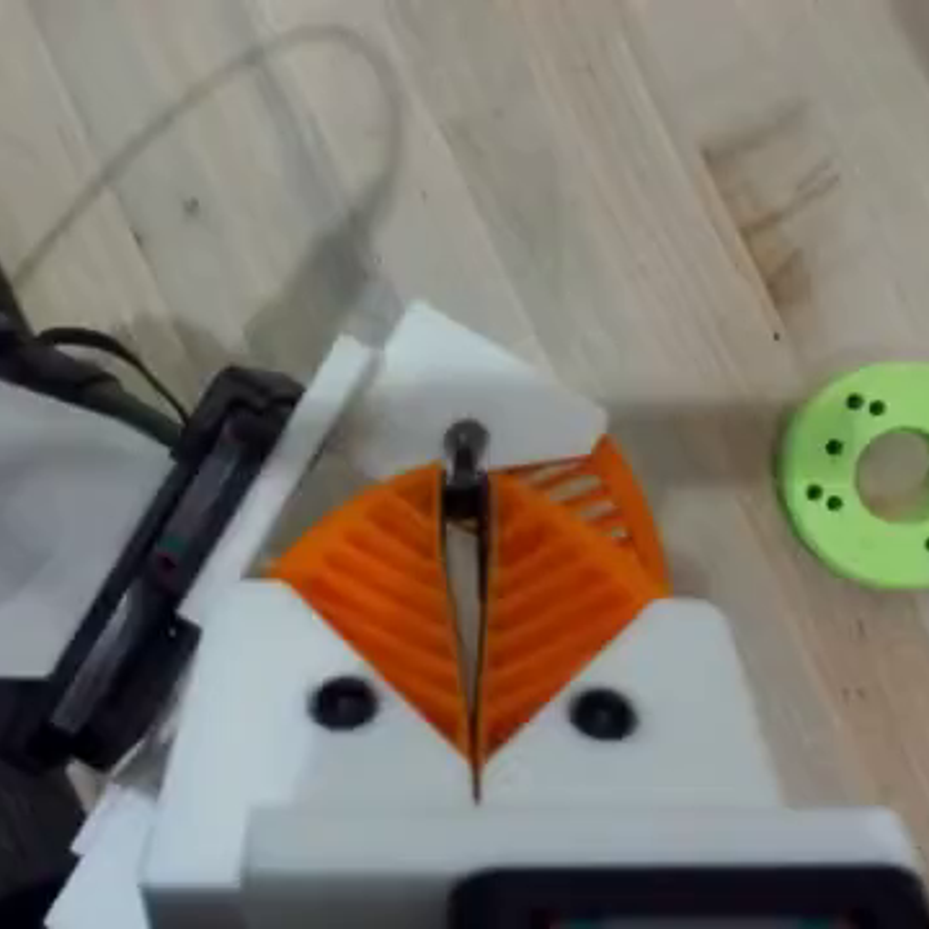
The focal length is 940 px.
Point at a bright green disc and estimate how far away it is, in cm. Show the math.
Pixel: (914, 550)
Endpoints: (900, 365), (900, 587)
Size in the image = 587 - 365 = 222 px
True size ≈ 8.5 cm
Distance from the camera = focal length × true size / size in the image = 940 × 8.5 / 222 = 36.0 cm
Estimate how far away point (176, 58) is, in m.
0.398
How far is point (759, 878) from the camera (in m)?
0.090
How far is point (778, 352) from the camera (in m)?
0.383
